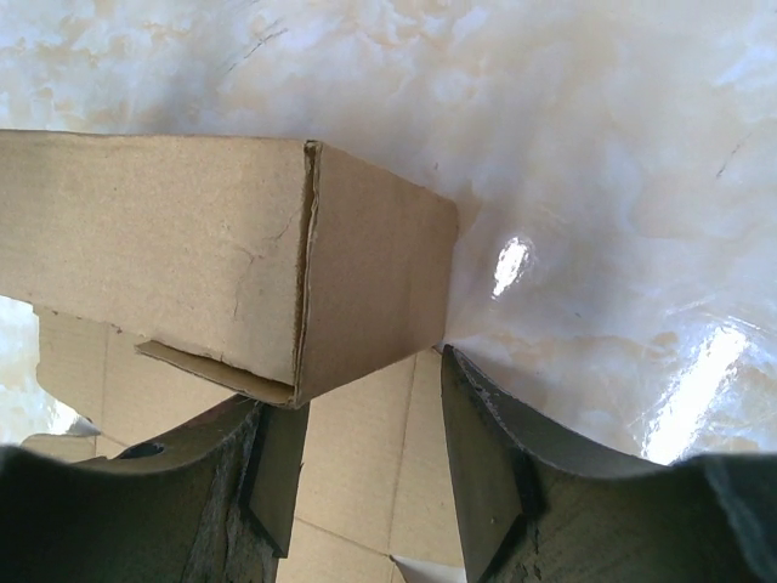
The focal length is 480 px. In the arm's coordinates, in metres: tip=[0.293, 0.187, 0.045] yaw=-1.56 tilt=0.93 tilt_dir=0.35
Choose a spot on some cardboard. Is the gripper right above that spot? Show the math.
Cardboard: at (279, 267)
Going straight down, the gripper lands at: (413, 348)
Offset right in the picture ≈ 0.006 m (as if seen from straight overhead; perspective puts the point's pixel left of the landing spot)
Offset up in the picture ≈ 0.026 m
Picture right, in the arm's axes = (cos(yaw), sin(yaw)) = (cos(-1.56), sin(-1.56)) = (0.011, -1.000)
Picture up, in the arm's axes = (-sin(yaw), cos(yaw)) = (1.000, 0.011)
Move = offset right * picture right + offset up * picture up = 0.006 * (0.011, -1.000) + 0.026 * (1.000, 0.011) = (0.026, -0.006) m
Target = tip + move = (0.293, 0.187) + (0.026, -0.006) = (0.319, 0.181) m
Length of the move = sqrt(0.026^2 + (-0.006)^2) = 0.027 m
Lined up (within 0.02 m)? 0.027 >= 0.02, so no
